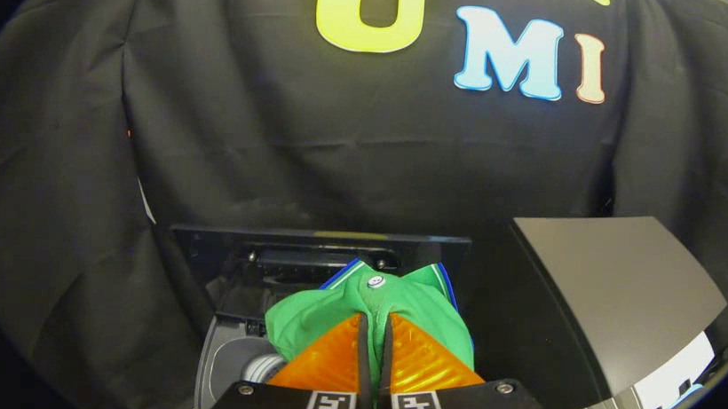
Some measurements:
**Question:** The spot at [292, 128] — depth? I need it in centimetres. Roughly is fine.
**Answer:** 71 cm.

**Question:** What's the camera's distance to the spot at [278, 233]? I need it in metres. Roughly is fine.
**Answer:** 0.32 m.

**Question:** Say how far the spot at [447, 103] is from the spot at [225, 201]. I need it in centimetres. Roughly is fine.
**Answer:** 69 cm.

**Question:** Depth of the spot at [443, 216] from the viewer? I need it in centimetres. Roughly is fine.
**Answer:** 91 cm.

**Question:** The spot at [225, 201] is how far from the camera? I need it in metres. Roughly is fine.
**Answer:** 0.74 m.

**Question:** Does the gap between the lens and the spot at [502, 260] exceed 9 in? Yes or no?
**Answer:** Yes.

